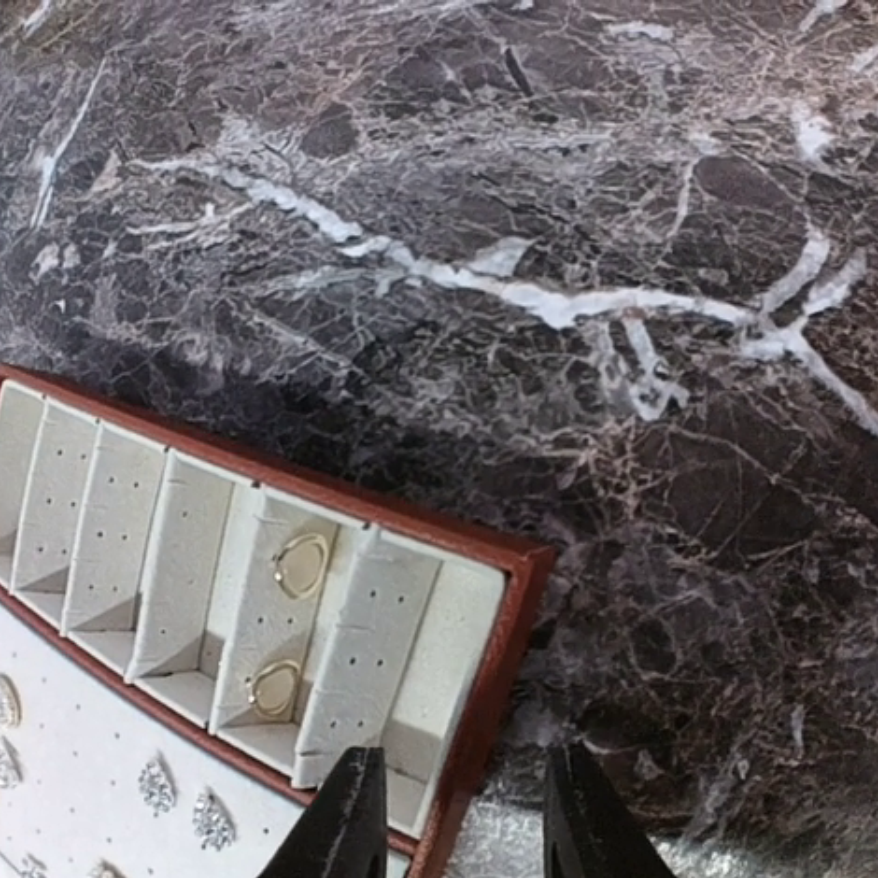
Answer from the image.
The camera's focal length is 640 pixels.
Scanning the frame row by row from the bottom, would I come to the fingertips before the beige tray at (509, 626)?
Yes.

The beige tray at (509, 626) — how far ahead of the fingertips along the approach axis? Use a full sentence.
Ignoring sideways offset, the beige tray at (509, 626) is ahead of the fingertips along the approach axis by 16 mm.

